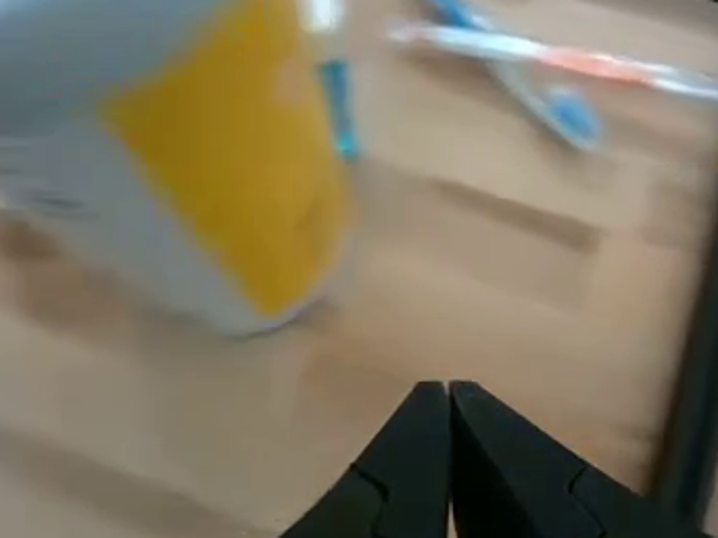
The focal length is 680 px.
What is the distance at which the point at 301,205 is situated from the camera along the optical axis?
0.789 feet

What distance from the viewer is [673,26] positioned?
34.3 cm

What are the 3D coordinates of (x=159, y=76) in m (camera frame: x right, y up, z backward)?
(-0.040, 0.039, -0.141)

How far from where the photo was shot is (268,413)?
0.301 m

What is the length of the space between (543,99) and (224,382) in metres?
0.203

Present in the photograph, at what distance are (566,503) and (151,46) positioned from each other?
4.43 inches

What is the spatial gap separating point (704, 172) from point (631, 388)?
112mm

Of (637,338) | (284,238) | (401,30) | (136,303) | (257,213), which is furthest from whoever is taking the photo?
(401,30)

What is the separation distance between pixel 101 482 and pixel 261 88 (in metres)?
0.205

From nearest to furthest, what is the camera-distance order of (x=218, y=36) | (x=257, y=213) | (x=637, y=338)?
1. (x=218, y=36)
2. (x=257, y=213)
3. (x=637, y=338)

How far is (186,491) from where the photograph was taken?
11.55 inches

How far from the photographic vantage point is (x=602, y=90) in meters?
0.334

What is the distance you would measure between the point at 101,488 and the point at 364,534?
27.2 centimetres

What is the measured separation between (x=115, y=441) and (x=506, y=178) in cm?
21.6

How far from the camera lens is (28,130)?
0.460ft

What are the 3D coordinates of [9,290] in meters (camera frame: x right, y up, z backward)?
(-0.167, -0.011, -0.332)

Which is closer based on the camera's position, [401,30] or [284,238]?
[284,238]

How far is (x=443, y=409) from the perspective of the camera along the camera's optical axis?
0.092 m

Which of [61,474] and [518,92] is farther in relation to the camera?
[518,92]

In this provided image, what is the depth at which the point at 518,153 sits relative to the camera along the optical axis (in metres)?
0.329

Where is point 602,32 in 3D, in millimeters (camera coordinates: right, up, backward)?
(124, 120, -345)

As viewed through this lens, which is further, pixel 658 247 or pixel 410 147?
pixel 410 147

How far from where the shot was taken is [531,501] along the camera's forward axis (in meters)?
0.066
